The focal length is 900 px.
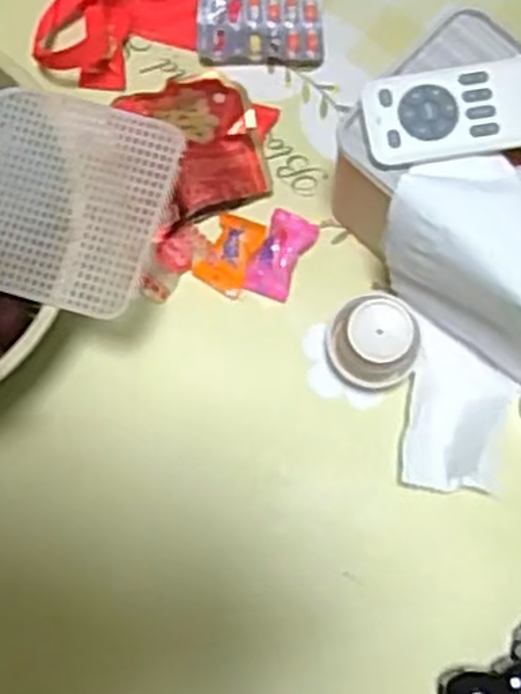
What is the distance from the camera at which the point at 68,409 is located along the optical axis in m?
0.529

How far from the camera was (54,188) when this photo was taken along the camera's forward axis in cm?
47.0

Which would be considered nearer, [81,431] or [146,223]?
[146,223]

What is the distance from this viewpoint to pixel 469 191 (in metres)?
0.450

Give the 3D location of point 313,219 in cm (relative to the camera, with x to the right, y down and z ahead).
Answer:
(3.2, -7.8, 54.7)

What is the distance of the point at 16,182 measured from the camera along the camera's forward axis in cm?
47.1

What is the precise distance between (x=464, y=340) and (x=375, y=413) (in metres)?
0.066

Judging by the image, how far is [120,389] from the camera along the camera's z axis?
533 mm

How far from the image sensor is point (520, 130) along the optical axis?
0.446 meters

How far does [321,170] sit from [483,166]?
5.02 inches

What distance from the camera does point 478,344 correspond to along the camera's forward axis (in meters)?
0.508

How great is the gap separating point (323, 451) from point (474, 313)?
122mm

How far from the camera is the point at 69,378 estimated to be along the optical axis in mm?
530

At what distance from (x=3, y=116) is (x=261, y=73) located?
17.3 centimetres

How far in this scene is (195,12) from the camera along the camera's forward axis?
0.571 m

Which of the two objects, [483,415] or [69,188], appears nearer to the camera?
[69,188]

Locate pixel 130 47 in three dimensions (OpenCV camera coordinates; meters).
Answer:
(-0.082, -0.189, 0.566)

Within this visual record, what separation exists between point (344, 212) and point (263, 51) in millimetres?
121

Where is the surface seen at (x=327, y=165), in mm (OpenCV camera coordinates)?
(41, -112, 555)

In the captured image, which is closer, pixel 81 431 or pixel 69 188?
pixel 69 188

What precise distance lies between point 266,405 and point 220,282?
0.077 m
